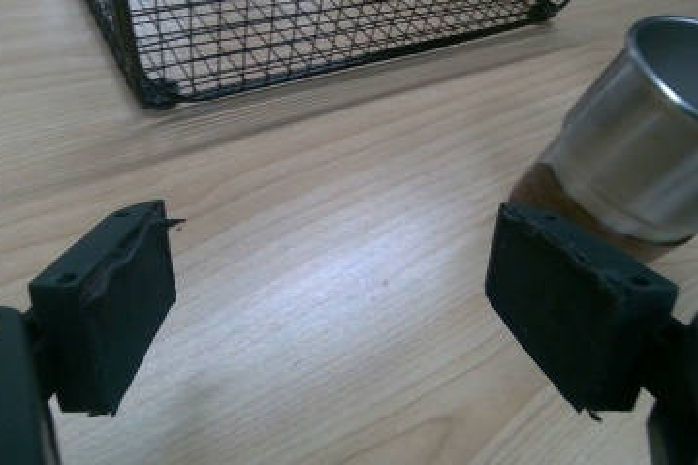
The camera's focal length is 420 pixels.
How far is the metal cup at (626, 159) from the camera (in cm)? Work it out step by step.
True span ≈ 7.3 cm
Edge pixels: (626, 33), (626, 235)
Span in the image = 235 - 33 = 202 px
Distance from the camera = focal length × true span / span in the image = 420 × 7.3 / 202 = 15.2 cm
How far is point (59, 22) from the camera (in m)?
0.233
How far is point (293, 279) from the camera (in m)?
0.168
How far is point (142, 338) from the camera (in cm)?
9.0
